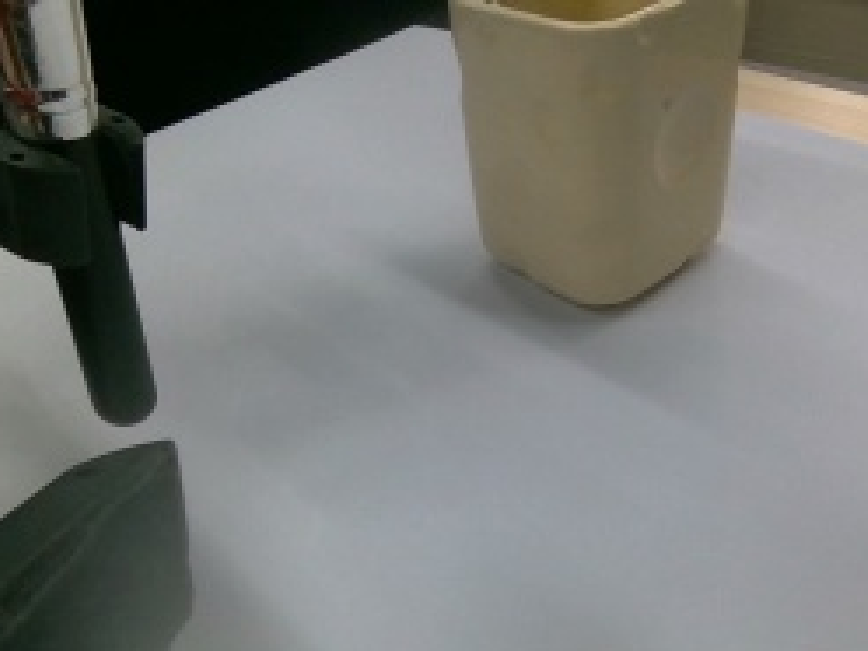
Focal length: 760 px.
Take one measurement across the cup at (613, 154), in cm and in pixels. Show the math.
Real span ≈ 9.6 cm
Opposite edges: (470, 154), (729, 154)
Span in the image = 729 − 470 = 259 px
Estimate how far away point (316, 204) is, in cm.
39.4
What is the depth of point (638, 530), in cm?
22.3
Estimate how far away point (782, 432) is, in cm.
24.3
